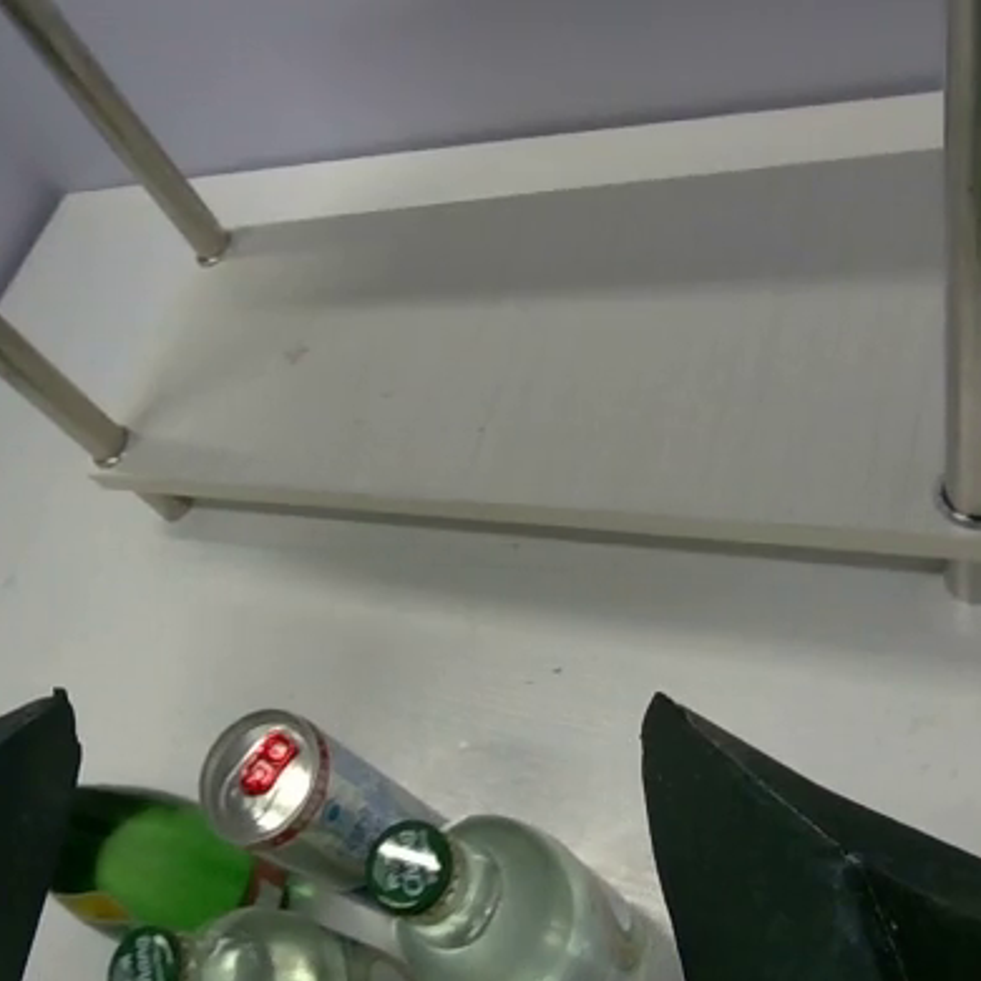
**Question:** Looking at this photo, what's the depth of the dark green bottle @ (144, 861)?
**Answer:** The camera is 394mm from the dark green bottle @ (144, 861).

**Question:** Would you mind estimating how wide the green cap @ (411, 856) is?
**Answer:** That'd be about 25mm.

**Question:** Compare the can @ (288, 793) with the green cap @ (411, 856): which one is closer to the camera?
**Answer:** The green cap, by the look of it.

